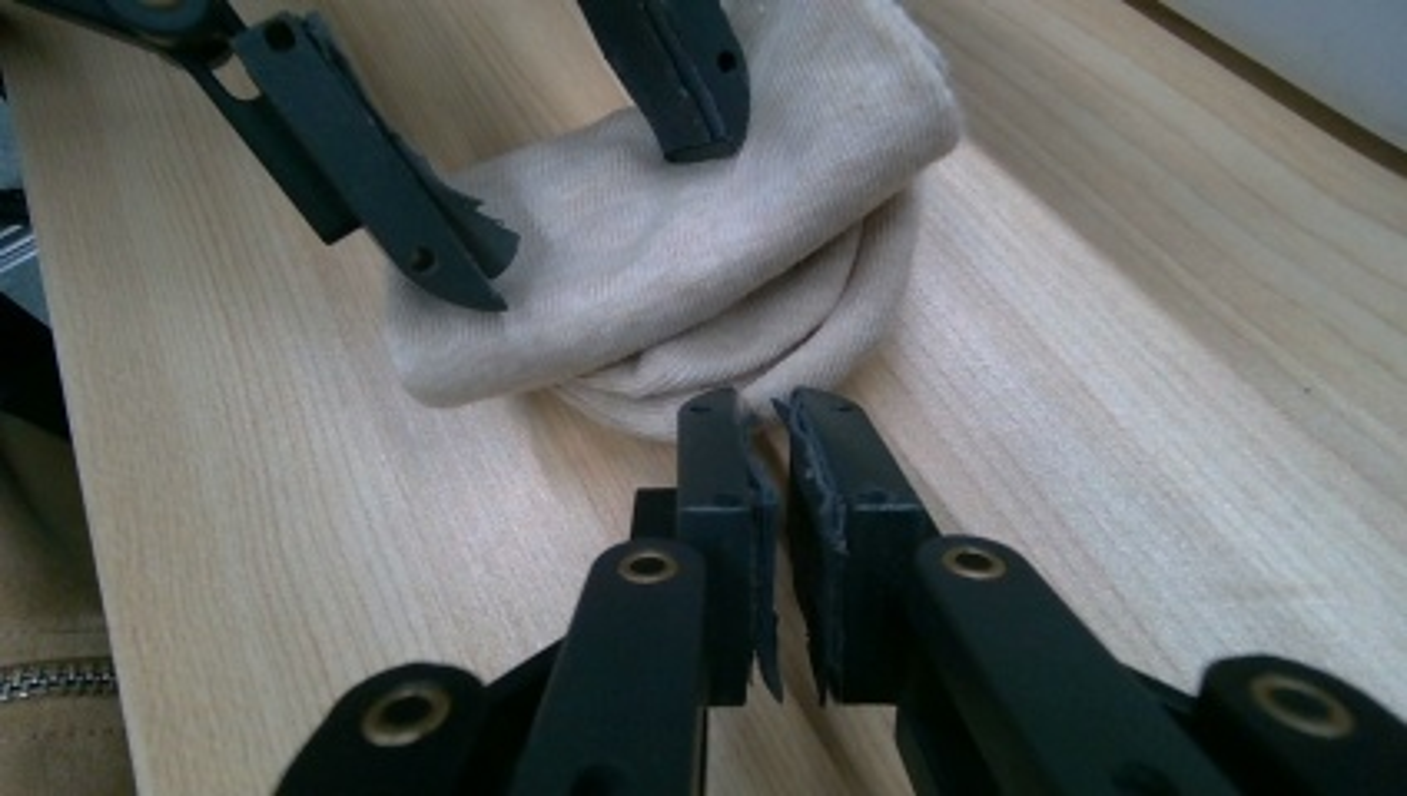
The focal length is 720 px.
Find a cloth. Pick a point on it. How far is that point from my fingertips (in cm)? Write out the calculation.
Where the fingertips would meet: pixel (759, 439), depth ≈ 11.2 cm
Cloth: pixel (705, 273), depth ≈ 10.0 cm
Ahead = object depth − fingertip depth = 10.0 − 11.2 = -1.2 cm
Right of the fingertips ≈ -0.8 cm
Down from the fingertips ≈ -2.4 cm
Total distance = √(ahead² + right² + down²) = √((-1.2)² + (-0.8)² + (-2.4)²) = 2.8 cm
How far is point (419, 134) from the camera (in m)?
0.16
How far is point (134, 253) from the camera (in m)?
0.16
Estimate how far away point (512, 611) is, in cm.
11.2
